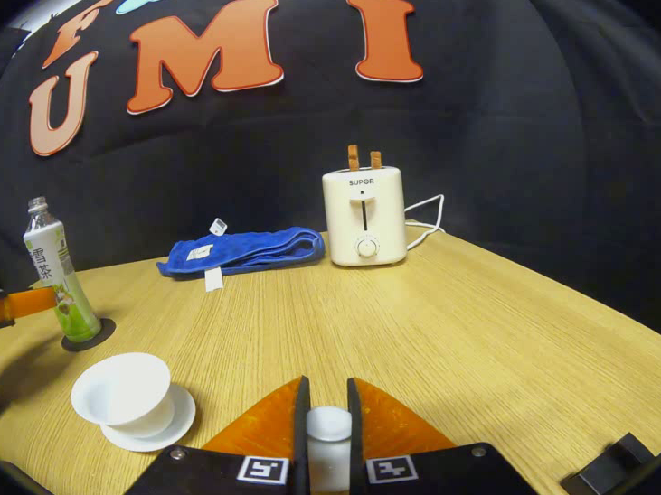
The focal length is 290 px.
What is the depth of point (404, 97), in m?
0.57
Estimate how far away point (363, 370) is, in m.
0.23
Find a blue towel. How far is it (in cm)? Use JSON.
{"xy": [255, 250], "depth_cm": 52.3}
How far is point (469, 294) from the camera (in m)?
0.33
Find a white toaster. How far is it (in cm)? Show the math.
Pixel: (360, 191)
Opposite edges: (326, 219), (403, 213)
Size in the image = √((403 - 326)² + (219 - 213)²) = 77 px
Physical size ≈ 12.2 cm
Depth = focal length × physical size / size in the image = 290 × 12.2 / 77 = 45.9 cm
